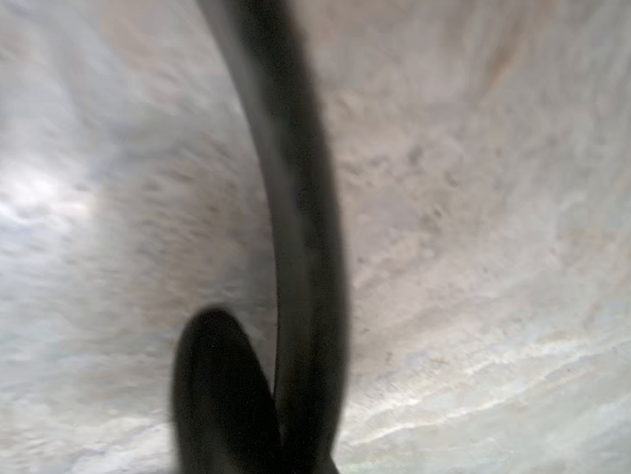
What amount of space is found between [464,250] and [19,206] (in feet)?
0.307

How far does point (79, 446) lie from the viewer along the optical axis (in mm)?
74

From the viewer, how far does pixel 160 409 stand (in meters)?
0.076

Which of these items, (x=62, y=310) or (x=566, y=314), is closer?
(x=62, y=310)

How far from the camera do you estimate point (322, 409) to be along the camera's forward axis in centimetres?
8.8

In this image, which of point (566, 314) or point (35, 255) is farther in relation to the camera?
point (566, 314)

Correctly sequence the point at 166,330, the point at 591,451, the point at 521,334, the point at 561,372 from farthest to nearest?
the point at 591,451 > the point at 561,372 > the point at 521,334 > the point at 166,330

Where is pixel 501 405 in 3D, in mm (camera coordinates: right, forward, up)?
(78, 138, -68)

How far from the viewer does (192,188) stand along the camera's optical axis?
0.051 metres

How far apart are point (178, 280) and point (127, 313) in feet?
0.046

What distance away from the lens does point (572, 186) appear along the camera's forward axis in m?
0.081

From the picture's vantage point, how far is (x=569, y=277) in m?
0.100

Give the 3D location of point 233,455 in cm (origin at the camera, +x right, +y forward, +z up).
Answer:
(-1.7, 5.8, -4.3)

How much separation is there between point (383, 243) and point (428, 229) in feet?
0.035

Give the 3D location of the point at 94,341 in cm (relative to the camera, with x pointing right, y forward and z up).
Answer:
(-5.1, 5.9, -2.2)

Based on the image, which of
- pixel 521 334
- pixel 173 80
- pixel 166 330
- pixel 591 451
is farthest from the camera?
pixel 591 451

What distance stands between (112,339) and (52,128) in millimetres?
43

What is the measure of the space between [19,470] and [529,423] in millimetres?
213

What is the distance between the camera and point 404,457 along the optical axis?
0.143 metres

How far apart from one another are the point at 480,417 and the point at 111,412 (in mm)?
148

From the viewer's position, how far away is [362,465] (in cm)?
13.5

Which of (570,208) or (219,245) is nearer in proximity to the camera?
(219,245)

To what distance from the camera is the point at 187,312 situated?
6.2 centimetres
